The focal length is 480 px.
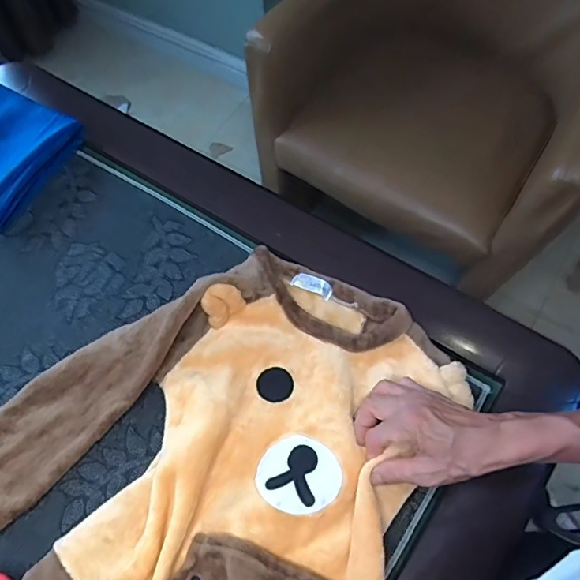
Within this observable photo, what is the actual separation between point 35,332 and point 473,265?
895 mm

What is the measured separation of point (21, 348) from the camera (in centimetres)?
54.1

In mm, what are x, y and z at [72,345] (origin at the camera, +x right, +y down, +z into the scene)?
(-254, 66, 545)

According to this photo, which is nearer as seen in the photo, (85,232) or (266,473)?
(266,473)

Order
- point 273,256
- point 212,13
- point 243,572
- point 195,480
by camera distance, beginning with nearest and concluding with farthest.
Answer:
1. point 243,572
2. point 195,480
3. point 273,256
4. point 212,13

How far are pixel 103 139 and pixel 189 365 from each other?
14.30 inches

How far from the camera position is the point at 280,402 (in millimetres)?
510

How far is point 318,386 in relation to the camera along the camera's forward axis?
0.511 meters

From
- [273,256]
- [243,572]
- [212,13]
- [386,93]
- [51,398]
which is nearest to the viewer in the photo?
[243,572]

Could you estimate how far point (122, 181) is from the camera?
656 mm

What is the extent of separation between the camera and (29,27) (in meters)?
1.579

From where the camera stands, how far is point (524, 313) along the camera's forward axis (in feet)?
4.748

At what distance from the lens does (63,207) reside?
0.629 m

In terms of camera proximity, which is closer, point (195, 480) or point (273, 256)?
point (195, 480)

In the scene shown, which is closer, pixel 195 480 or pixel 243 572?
pixel 243 572

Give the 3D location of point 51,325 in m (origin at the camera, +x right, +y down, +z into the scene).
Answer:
(-0.283, 0.044, 0.555)

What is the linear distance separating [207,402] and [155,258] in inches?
8.38

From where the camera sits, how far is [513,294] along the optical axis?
1.452m

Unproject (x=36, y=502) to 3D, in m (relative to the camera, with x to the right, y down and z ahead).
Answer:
(-0.259, 0.217, 0.457)

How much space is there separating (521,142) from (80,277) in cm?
116.1

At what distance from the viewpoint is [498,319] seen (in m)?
0.578

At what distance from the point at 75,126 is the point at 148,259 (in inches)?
8.39

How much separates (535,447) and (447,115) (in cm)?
113.3
